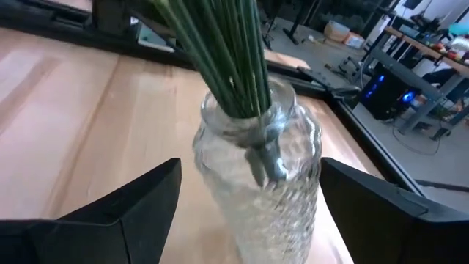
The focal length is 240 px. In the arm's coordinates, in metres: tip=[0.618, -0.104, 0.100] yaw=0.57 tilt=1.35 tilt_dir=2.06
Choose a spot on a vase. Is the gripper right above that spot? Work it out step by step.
Vase: pixel (258, 152)
Where the gripper would land: (256, 170)
Gap right in the picture ≈ -0.005 m
Gap up in the picture ≈ -0.005 m (as if seen from straight overhead; perspective puts the point's pixel above the landing spot)
Picture right, in the arm's axes = (cos(yaw), sin(yaw)) = (cos(0.57), sin(0.57)) = (0.842, 0.540)
Picture up, in the arm's axes = (-sin(yaw), cos(yaw)) = (-0.540, 0.842)
Move = gap right × picture right + gap up × picture up = -0.005 × (0.842, 0.540) + (-0.005) × (-0.540, 0.842) = (-0.002, -0.007) m
New position = tip + move = (0.618, -0.104) + (-0.002, -0.007) = (0.616, -0.111) m
Length of the move = √((-0.002)² + (-0.007)²) = 0.007 m
Lined up (within 0.02 m)? 0.007 < 0.02, so yes
